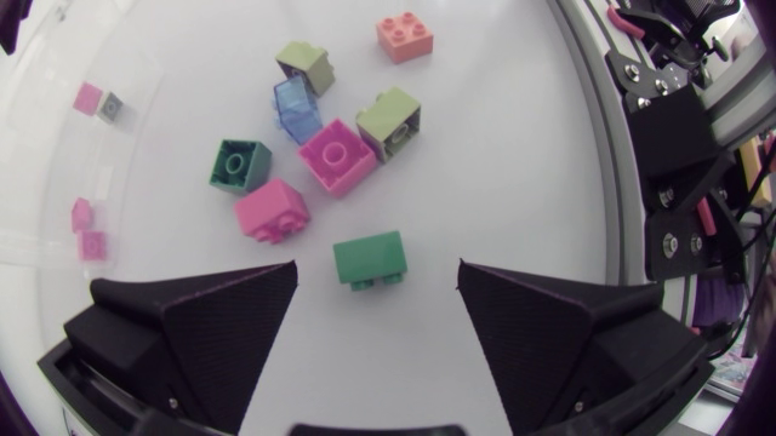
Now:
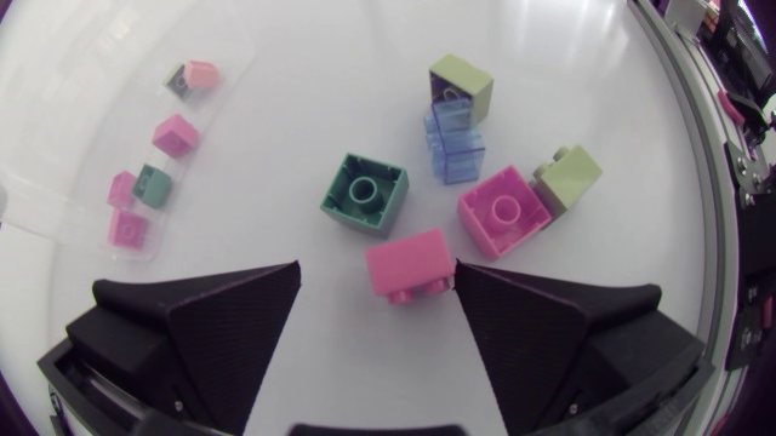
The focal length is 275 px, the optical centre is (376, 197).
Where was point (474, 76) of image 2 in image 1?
[308, 55]
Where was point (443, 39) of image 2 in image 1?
[304, 23]
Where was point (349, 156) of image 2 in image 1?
[224, 141]
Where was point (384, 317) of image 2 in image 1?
[269, 257]
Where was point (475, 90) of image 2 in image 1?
[307, 66]
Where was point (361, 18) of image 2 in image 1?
[242, 20]
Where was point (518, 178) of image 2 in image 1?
[343, 127]
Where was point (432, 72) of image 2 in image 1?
[278, 60]
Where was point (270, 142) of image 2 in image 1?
[179, 144]
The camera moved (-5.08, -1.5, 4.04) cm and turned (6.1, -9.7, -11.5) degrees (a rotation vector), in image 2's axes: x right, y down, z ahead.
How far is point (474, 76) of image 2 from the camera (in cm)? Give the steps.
Match in image 1: (308, 55)
Lens distortion: too large to triangulate
Depth by eye ≈ 12.8 cm
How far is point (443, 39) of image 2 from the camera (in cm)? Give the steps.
Match in image 1: (304, 23)
Lens distortion: too large to triangulate
Depth by eye ≈ 18.8 cm
